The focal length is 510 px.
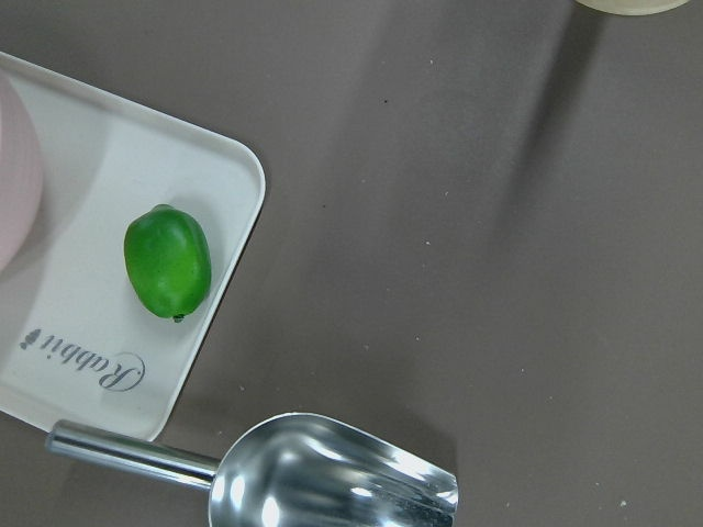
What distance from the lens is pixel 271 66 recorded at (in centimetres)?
36.5

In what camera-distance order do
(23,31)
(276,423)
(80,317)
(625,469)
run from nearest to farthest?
(276,423) → (625,469) → (80,317) → (23,31)

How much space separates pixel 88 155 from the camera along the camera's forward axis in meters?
0.361

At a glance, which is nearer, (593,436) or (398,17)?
(593,436)

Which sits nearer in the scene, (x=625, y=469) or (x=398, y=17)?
(x=625, y=469)

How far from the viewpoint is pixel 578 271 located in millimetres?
336

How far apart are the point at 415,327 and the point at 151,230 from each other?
177mm

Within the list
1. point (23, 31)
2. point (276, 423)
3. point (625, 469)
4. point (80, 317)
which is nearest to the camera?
point (276, 423)

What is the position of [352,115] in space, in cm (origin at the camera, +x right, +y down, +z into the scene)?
(-0.1, -10.3, 35.7)

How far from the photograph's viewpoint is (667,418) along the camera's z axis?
12.63 inches

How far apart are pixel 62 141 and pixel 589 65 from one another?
37.7 centimetres

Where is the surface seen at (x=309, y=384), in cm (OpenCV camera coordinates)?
(-2.9, 8.1, 33.3)

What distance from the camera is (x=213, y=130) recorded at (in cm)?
36.0

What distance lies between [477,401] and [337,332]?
0.100 m

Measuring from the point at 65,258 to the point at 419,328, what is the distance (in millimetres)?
248

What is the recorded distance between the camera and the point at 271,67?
36.5 centimetres

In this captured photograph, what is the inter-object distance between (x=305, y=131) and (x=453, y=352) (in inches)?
7.19

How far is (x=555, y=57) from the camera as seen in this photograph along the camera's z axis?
0.357 meters

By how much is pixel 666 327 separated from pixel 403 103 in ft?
0.752

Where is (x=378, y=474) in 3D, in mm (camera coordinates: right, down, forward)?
(15, 127, 303)

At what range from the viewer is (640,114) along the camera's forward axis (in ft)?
1.144

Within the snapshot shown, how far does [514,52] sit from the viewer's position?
359 mm
